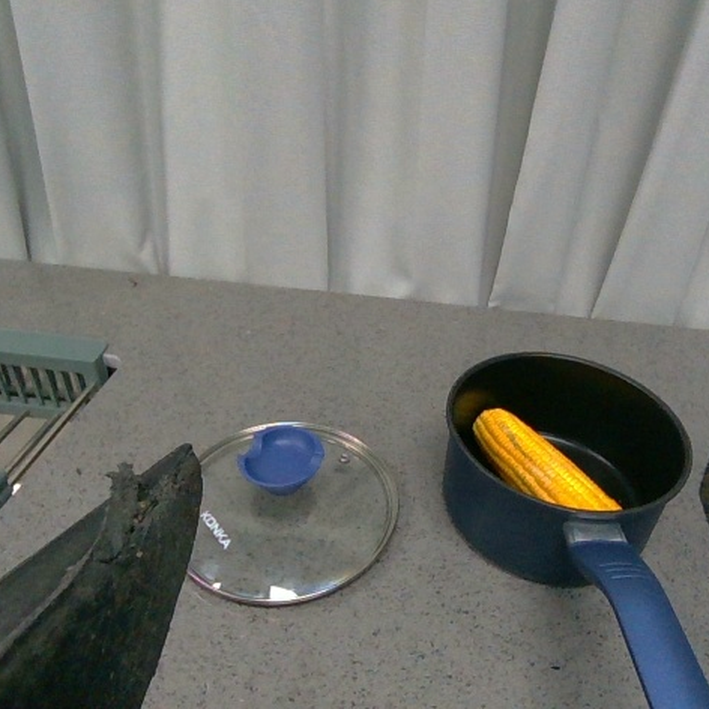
the pot handle horizontal side vs hand: right
up/down move to align with the pot handle (tool frame): 0.179 m down
forward reach from the jaw tips to the pot handle: 0.092 m
